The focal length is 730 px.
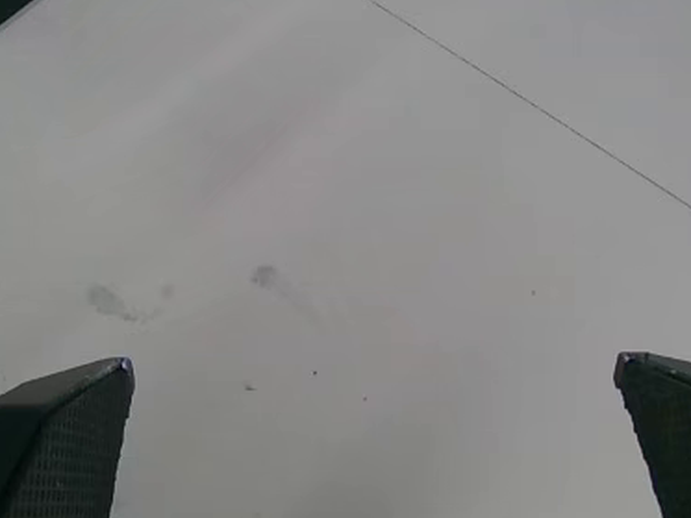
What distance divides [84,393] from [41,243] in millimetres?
166

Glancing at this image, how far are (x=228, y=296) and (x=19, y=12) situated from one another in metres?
0.153

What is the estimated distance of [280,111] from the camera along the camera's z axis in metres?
0.285

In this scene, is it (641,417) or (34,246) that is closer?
(641,417)

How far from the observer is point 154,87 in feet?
0.917

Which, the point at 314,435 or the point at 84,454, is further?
the point at 314,435

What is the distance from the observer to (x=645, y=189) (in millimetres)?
301

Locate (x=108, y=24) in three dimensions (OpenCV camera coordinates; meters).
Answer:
(-0.096, -0.095, 0.294)

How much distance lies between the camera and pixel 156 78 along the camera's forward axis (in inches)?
11.12

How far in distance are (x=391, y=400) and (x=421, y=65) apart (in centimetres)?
15.8

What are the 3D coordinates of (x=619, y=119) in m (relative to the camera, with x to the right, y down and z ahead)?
(0.117, -0.059, 0.322)

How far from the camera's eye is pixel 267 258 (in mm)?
246

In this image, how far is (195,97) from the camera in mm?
281

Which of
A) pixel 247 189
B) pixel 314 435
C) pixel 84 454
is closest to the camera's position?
pixel 84 454

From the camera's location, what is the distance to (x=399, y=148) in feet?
0.940

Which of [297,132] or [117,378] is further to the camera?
[297,132]

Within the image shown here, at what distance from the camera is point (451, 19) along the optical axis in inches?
13.34

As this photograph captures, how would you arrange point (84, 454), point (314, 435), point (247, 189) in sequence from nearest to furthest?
1. point (84, 454)
2. point (314, 435)
3. point (247, 189)

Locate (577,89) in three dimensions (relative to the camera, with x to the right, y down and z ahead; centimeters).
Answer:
(10.1, -7.3, 32.8)

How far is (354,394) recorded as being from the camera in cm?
22.2

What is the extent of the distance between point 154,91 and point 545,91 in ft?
0.541

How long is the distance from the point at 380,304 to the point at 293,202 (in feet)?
0.162
